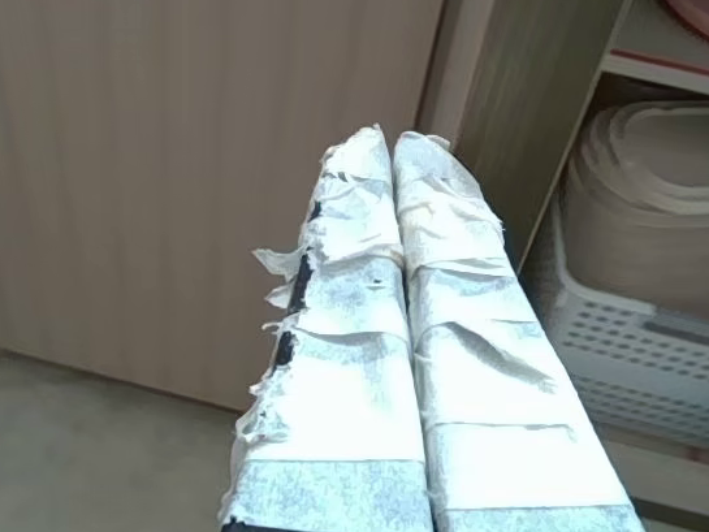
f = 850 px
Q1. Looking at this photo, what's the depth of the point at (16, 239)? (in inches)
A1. Around 30.1 in

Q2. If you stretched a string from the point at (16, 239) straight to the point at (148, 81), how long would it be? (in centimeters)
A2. Around 25.8 cm

